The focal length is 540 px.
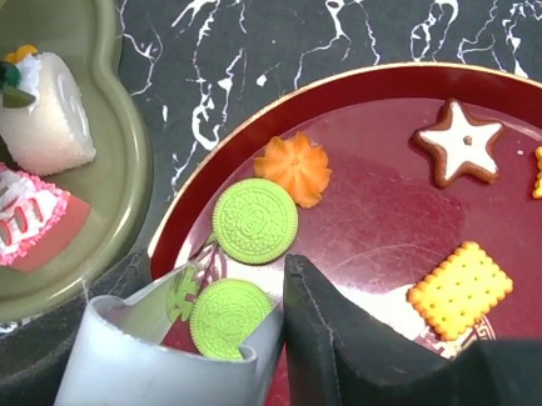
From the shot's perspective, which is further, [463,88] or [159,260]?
[463,88]

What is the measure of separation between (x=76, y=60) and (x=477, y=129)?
23.1 cm

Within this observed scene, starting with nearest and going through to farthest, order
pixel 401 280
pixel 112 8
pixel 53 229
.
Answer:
pixel 53 229, pixel 401 280, pixel 112 8

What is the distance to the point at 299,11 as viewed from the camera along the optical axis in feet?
1.082

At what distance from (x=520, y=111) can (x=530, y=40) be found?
0.172ft

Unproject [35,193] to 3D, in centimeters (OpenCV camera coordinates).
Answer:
(-11.6, -0.5, 26.1)

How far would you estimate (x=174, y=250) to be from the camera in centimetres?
28.3

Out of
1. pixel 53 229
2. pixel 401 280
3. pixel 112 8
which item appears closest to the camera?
pixel 53 229

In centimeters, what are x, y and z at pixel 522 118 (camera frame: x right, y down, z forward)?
(14.0, -4.8, 30.9)

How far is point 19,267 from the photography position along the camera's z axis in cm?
26.8

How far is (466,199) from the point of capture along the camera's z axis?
30.2 centimetres

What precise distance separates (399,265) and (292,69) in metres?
0.129

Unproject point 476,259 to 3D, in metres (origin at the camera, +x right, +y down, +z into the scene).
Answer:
(0.105, 0.029, 0.285)

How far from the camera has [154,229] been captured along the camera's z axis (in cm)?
29.8

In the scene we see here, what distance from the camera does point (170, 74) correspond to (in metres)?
0.320

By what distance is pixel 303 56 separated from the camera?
323mm

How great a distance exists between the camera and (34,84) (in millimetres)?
259

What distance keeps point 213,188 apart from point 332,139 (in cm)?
7.3

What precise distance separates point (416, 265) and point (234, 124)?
0.418 feet

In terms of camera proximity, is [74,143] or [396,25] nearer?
[74,143]

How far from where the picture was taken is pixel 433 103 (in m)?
0.312

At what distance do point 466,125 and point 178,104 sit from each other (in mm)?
161
